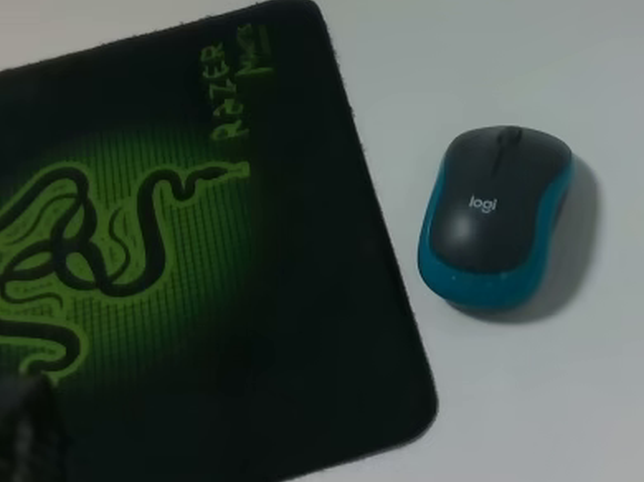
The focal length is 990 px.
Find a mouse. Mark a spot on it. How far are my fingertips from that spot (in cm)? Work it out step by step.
Where the fingertips would meet: at (445, 445), depth ≈ 12.0 cm
Mouse: at (502, 182), depth ≈ 40.6 cm
Ahead = object depth - fingertip depth = 40.6 - 12.0 = 28.6 cm
Right of the fingertips ≈ 3.5 cm
Down from the fingertips ≈ -3.4 cm
Straight-line distance = sqrt(ahead^2 + right^2 + down^2) = sqrt(28.6^2 + 3.5^2 + (-3.4)^2) = 29.0 cm
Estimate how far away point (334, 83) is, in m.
0.504
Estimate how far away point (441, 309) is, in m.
0.416
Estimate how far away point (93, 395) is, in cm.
41.2
